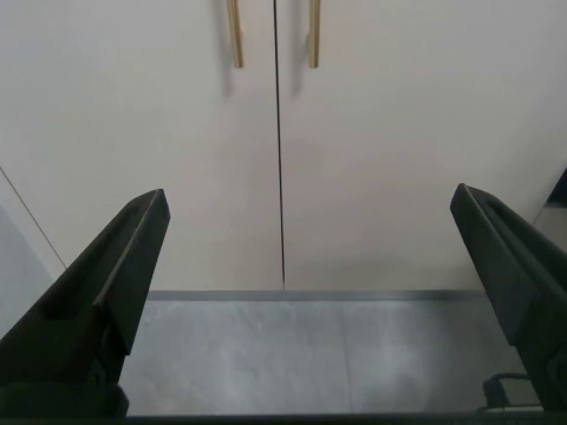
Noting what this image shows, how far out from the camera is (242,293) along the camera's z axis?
76.0 cm

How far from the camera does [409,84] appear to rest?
42.4cm

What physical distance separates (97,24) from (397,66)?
1.015 feet

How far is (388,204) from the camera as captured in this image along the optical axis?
21.56 inches

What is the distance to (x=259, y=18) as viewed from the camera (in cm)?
37.5

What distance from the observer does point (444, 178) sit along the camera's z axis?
20.38 inches

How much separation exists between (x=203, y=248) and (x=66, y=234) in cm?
20.8

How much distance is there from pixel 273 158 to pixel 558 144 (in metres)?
0.363

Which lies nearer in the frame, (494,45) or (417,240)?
(494,45)

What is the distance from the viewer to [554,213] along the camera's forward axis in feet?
1.856

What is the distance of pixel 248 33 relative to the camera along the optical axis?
0.385m

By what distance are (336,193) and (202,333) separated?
40.4cm

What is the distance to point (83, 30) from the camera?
382 mm

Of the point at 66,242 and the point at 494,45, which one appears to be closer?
the point at 494,45

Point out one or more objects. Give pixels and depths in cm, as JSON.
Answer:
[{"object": "cabinet doors", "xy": [279, 142], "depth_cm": 47.7}]

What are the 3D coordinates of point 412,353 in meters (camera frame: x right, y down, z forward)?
(0.241, 0.264, 0.708)

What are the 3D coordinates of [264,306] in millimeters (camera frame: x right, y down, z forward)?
(-39, 190, 771)

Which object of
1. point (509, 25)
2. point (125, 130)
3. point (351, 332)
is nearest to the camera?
point (509, 25)
